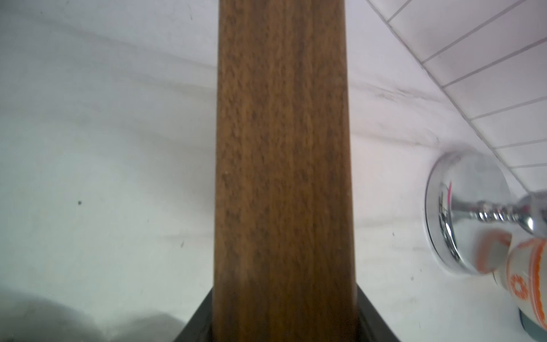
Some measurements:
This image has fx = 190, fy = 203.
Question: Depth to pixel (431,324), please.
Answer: About 22.5 centimetres

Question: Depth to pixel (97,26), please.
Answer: About 13.0 centimetres

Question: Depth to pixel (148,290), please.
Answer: About 13.0 centimetres

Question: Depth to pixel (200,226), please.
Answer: About 14.4 centimetres

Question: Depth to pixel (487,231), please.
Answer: About 23.9 centimetres

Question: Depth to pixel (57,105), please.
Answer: About 12.0 centimetres

